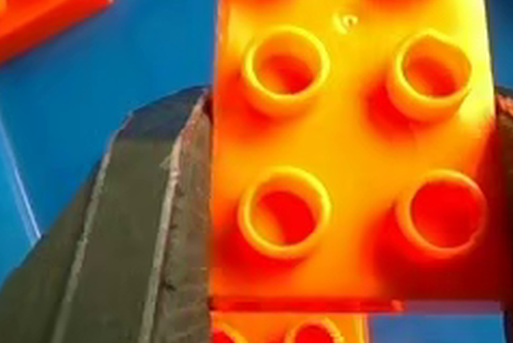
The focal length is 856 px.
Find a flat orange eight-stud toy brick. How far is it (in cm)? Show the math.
Position in the image: (356, 50)
Edge pixels: (216, 60), (489, 60)
Size in the image = 489 − 216 = 273 px
Physical size ≈ 3.0 cm
Depth = focal length × physical size ÷ size in the image = 856 × 3.0 ÷ 273 = 9.4 cm
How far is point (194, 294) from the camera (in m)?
0.072
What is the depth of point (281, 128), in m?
0.091
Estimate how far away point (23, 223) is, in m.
0.168
